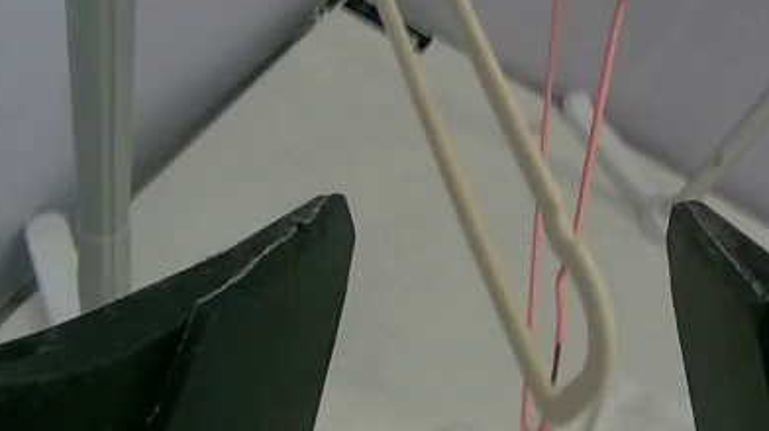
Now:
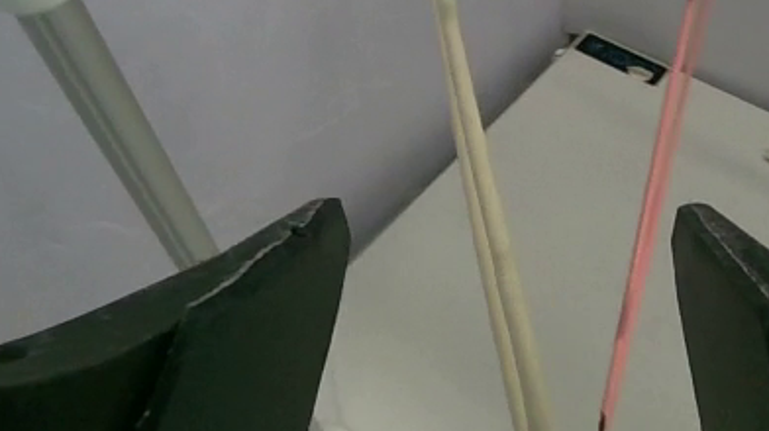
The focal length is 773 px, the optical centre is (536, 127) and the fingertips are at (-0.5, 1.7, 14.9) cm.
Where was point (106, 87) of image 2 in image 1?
[127, 23]
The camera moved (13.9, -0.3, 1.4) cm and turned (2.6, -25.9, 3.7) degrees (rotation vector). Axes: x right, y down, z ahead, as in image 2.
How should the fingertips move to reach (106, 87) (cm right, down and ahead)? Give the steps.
Match in image 1: (127, 23)
Lens distortion: small
Without the rotation = (127, 23) rotated by (-2.6, 25.9, -3.7) degrees = (506, 82)
Parallax in x = 506 - 106 = 400 px
Pixels from centre = 506 - 536 = -30 px
Depth = (focal length * move right - pixels from centre * move ahead) / parallax = (773 * 13.9 - (-30) * 1.4) / 400 = (10744.7 - (-42)) / 400 = 10786.7 / 400 = 27.0 cm
Right of the camera ≈ -15.2 cm
Down from the camera ≈ -1.4 cm
From the fingertips = (right, down, depth) - fingertips = (-15.2, -1.4, 27.0) - (-0.5, 1.7, 14.9) = (-14.7, -3.1, 12.1) cm
Would the fingertips close on that exact spot? no
